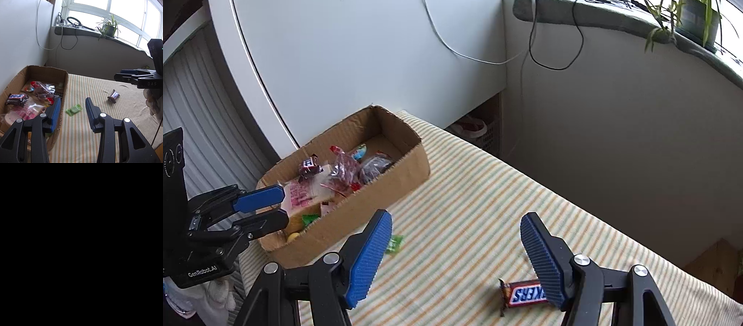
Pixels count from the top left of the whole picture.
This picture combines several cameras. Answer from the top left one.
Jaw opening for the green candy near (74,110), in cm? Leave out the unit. 2.5
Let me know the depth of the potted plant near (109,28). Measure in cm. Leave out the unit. 57.5
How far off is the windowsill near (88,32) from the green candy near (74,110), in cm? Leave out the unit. 61.6
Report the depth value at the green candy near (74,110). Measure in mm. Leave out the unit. 236
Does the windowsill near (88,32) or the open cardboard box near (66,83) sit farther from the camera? windowsill
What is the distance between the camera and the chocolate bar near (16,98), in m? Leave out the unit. 0.162
